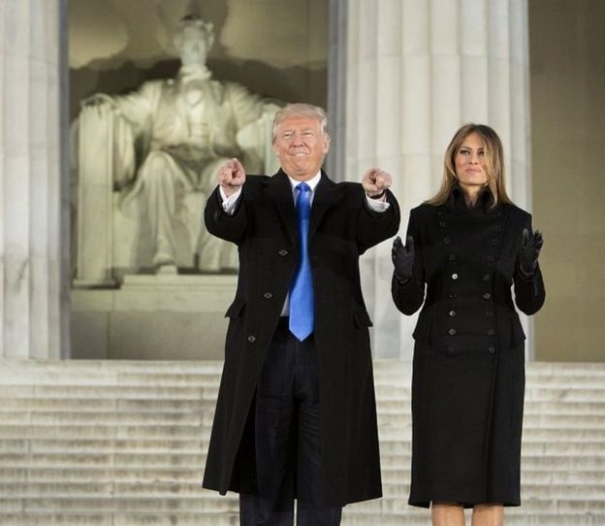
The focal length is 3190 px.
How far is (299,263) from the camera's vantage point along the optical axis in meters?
11.5

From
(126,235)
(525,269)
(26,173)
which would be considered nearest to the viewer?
(525,269)

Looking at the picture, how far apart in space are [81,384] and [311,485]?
35.8ft

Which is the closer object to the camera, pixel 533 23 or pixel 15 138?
pixel 15 138

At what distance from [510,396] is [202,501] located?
683 centimetres

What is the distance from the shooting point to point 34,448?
20297 mm

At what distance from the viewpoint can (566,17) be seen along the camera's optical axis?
3794 cm

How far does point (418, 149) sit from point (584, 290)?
11923 millimetres

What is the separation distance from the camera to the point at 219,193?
1144 centimetres

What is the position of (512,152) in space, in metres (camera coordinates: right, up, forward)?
(1.73, 0.91, 26.31)

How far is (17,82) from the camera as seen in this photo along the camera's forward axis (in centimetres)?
2589

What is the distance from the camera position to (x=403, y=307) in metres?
12.2

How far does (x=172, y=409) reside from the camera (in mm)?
20984

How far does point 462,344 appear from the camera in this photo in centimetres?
1222

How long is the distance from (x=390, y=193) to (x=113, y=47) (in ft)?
88.8

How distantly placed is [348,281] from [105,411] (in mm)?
9826

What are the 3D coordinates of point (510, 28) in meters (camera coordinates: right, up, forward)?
(1.74, 1.96, 26.72)

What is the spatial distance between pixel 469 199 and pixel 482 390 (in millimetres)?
786

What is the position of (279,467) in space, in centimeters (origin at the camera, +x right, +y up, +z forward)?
(-8, -71, 1119)

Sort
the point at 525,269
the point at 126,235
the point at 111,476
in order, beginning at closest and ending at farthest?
the point at 525,269
the point at 111,476
the point at 126,235

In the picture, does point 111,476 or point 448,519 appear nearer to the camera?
point 448,519

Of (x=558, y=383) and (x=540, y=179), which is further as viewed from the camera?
(x=540, y=179)

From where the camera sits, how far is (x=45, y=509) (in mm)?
19047
